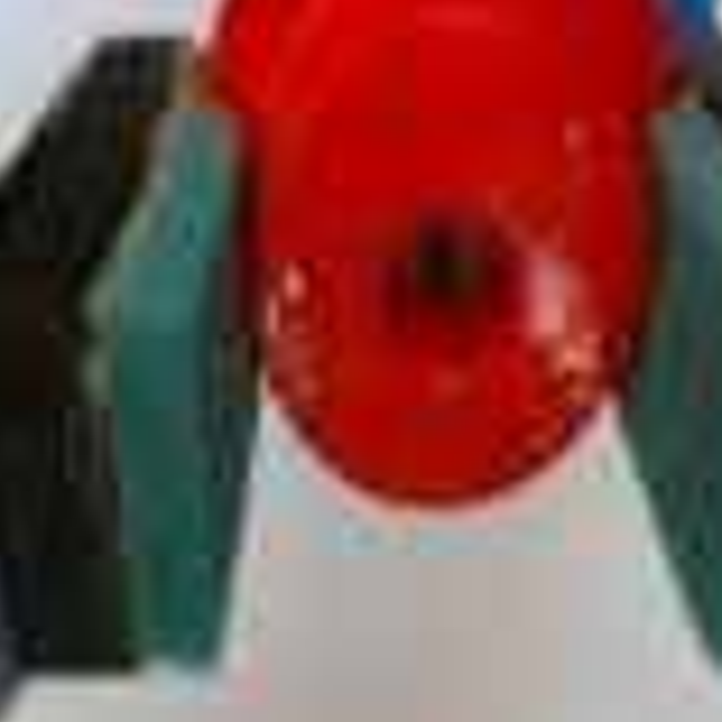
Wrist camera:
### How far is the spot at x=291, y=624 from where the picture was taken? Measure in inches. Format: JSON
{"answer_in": 16.2}

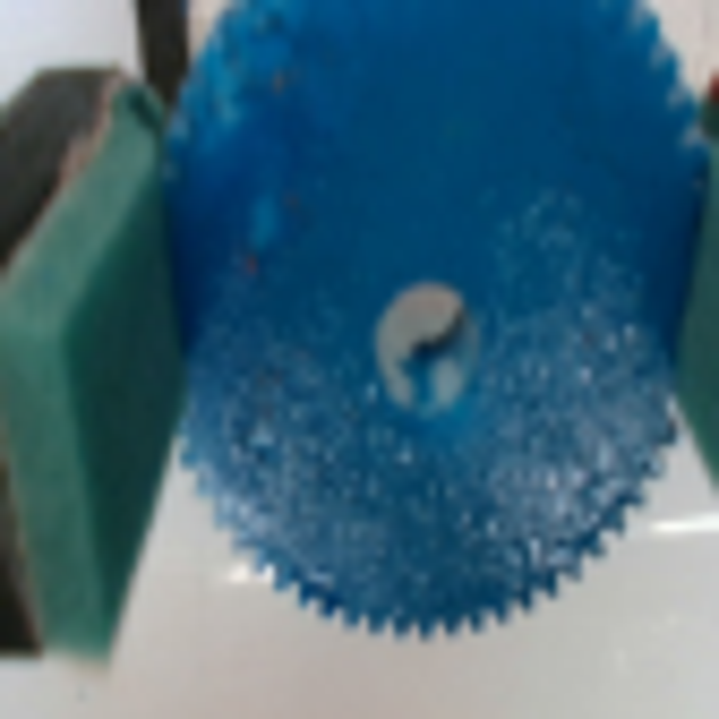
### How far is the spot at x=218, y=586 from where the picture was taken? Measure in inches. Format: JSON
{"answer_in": 13.9}

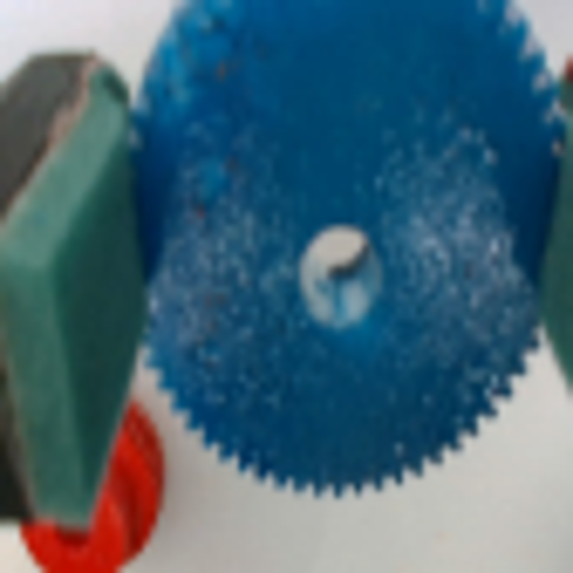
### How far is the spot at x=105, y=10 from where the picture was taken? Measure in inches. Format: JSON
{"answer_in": 12.5}

